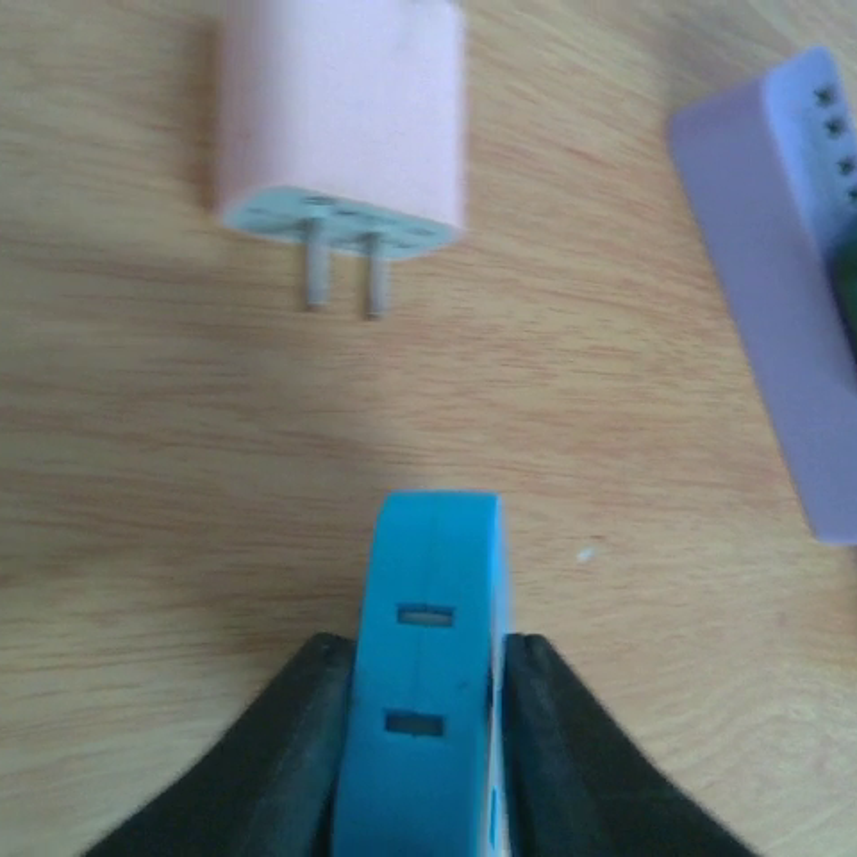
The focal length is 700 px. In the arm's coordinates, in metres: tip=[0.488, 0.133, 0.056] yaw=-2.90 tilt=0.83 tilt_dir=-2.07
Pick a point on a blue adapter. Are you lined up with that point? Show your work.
Blue adapter: at (429, 661)
Spot straight below the gripper: (429, 670)
Offset right in the picture ≈ -0.007 m
Offset up in the picture ≈ 0.004 m
Picture right, in the arm's axes = (cos(yaw), sin(yaw)) = (cos(-2.90), sin(-2.90)) = (-0.971, -0.239)
Picture up, in the arm's axes = (-sin(yaw), cos(yaw)) = (0.239, -0.971)
Move = offset right × picture right + offset up × picture up = -0.007 × (-0.971, -0.239) + 0.004 × (0.239, -0.971) = (0.008, -0.002) m
Target = tip + move = (0.488, 0.133) + (0.008, -0.002) = (0.496, 0.131) m
Distance to move = √(0.008² + (-0.002)²) = 0.008 m
Lined up (within 0.02 m)? 0.008 < 0.02, so yes
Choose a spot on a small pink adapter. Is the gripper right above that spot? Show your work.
Small pink adapter: at (343, 115)
Spot straight below the gripper: (429, 670)
Offset right in the picture ≈ -0.008 m
Offset up in the picture ≈ 0.086 m
Picture right, in the arm's axes = (cos(yaw), sin(yaw)) = (cos(-2.90), sin(-2.90)) = (-0.971, -0.239)
Picture up, in the arm's axes = (-sin(yaw), cos(yaw)) = (0.239, -0.971)
Move = offset right × picture right + offset up × picture up = -0.008 × (-0.971, -0.239) + 0.086 × (0.239, -0.971) = (0.028, -0.082) m
Target = tip + move = (0.488, 0.133) + (0.028, -0.082) = (0.516, 0.051) m
Distance to move = √(0.028² + (-0.082)²) = 0.087 m
Lined up (within 0.02 m)? 0.087 ≥ 0.02, so no
